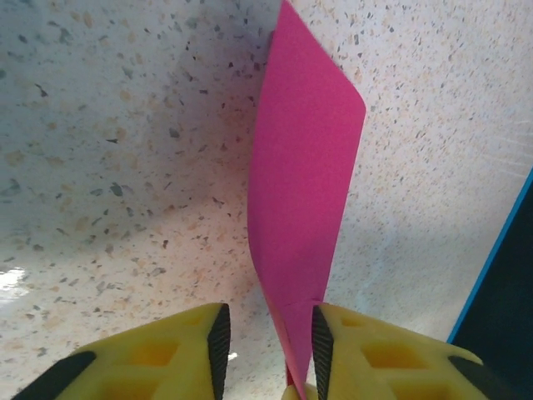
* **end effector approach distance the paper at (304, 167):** 0.077m
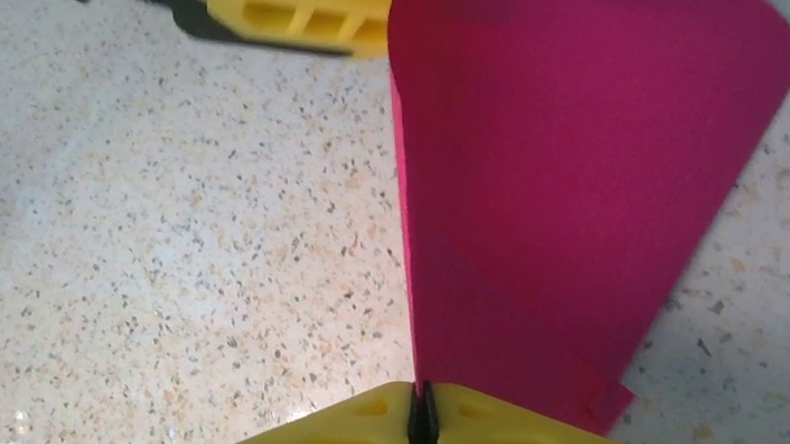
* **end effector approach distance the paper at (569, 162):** 0.061m
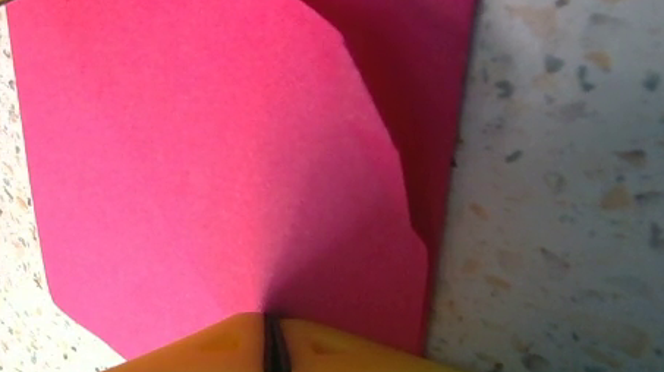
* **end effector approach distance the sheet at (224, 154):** 0.009m
